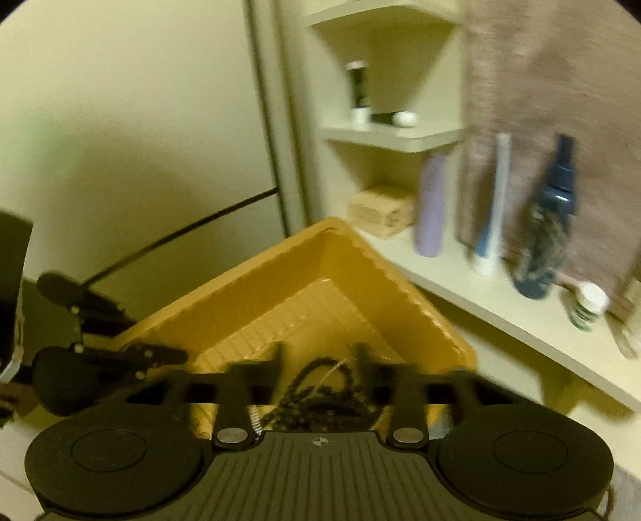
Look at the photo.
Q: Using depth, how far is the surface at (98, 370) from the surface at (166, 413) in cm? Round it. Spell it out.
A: fourteen centimetres
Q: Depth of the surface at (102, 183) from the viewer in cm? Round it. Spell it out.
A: thirty centimetres
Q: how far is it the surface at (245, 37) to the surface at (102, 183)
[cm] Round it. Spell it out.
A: twenty-eight centimetres
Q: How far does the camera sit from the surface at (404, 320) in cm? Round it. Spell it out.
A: twenty-seven centimetres
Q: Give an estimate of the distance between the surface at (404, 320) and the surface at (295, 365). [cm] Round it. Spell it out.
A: eleven centimetres
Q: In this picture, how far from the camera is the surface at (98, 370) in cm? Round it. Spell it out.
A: fifteen centimetres
